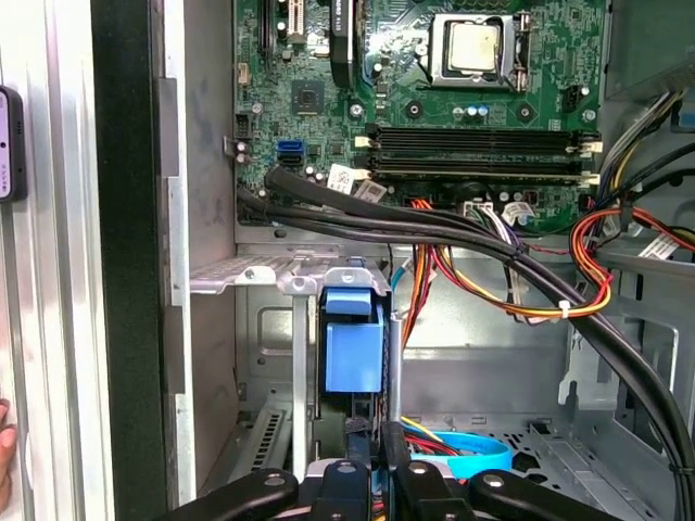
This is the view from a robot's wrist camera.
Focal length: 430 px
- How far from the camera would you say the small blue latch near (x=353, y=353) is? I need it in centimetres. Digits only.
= 16.1
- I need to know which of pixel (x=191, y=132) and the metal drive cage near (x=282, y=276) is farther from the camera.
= pixel (x=191, y=132)
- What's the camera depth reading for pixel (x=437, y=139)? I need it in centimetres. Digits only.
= 28.4
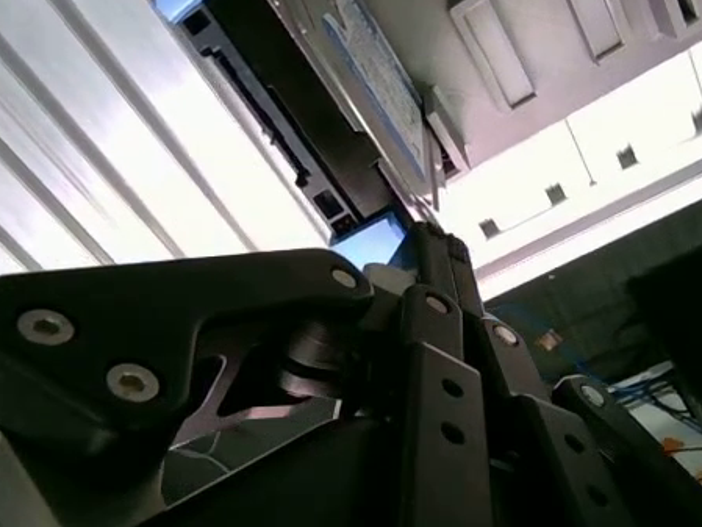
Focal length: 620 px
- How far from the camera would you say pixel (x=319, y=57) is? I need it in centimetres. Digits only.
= 16.0
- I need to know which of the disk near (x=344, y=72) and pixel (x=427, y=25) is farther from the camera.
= pixel (x=427, y=25)
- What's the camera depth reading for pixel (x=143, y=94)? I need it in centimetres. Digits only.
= 31.8
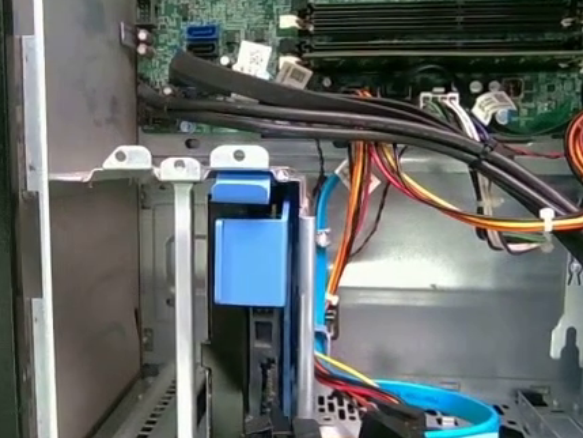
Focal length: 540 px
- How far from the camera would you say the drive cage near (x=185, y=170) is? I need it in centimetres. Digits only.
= 15.7
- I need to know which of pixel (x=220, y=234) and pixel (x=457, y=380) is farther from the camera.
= pixel (x=457, y=380)
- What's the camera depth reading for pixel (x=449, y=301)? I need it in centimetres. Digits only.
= 31.7
